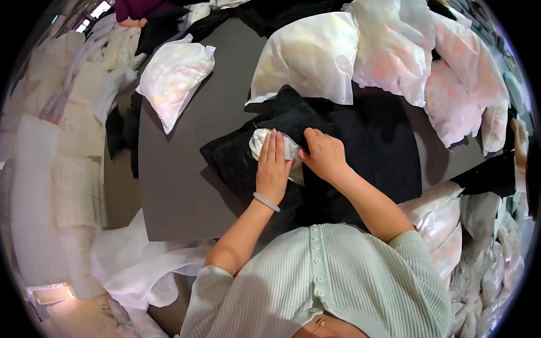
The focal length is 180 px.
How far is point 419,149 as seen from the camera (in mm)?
451

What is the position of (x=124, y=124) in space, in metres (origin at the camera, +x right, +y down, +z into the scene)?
(-1.362, -0.437, 1.208)

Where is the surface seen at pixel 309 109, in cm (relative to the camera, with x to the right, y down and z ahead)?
(9.8, -15.0, 42.7)

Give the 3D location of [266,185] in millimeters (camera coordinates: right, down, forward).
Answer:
(-8, 35, 374)

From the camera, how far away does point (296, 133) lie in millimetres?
370

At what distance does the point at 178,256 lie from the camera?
1.054 meters

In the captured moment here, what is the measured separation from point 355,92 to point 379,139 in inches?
7.19

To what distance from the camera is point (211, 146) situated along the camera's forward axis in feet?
1.590

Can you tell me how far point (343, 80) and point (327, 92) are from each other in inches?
2.39

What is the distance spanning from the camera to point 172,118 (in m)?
0.600

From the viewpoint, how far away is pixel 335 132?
0.502m

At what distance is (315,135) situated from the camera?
343 mm

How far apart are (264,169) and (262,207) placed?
82mm

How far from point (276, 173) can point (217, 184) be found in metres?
0.253

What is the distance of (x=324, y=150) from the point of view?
0.327 metres

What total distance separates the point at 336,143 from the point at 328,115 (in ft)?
0.700

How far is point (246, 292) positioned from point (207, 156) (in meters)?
0.385

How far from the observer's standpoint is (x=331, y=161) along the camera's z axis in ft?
1.068
